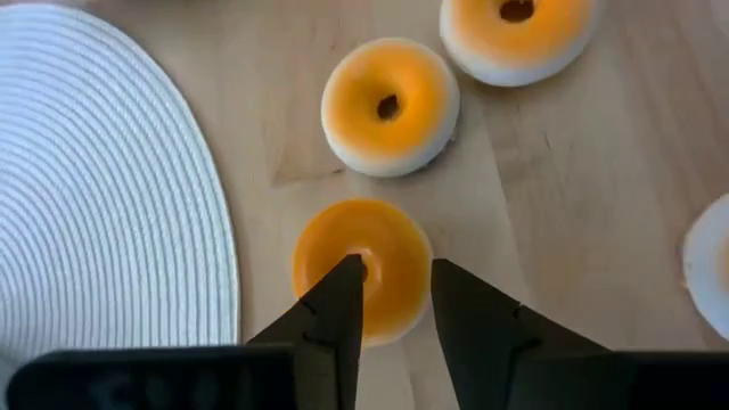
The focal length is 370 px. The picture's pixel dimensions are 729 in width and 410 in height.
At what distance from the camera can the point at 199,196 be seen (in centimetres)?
16.6

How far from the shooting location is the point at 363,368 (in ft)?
0.45

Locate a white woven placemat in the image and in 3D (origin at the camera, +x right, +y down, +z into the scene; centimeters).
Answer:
[103,205], at (-13.2, -0.1, 18.2)

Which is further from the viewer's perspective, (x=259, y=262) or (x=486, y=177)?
(x=259, y=262)

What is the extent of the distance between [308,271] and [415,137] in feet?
0.19

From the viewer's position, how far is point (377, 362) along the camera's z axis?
5.40 inches

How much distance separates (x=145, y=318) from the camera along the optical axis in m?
0.17

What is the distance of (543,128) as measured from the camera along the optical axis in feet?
0.42

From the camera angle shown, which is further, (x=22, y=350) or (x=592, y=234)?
(x=22, y=350)

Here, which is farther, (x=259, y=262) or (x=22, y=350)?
(x=22, y=350)

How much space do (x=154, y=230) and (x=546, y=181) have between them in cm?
16.9

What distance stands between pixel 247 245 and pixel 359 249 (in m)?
0.06

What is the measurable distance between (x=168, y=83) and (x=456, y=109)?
0.14 metres

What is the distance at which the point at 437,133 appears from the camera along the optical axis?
4.91 inches

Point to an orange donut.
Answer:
(362, 270)

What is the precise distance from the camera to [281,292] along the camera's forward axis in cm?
15.1

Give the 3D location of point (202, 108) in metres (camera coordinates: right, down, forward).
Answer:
(-0.077, -0.046, 0.171)

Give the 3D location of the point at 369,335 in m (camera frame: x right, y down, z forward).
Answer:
(0.001, 0.042, 0.121)

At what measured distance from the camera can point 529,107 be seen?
0.427ft
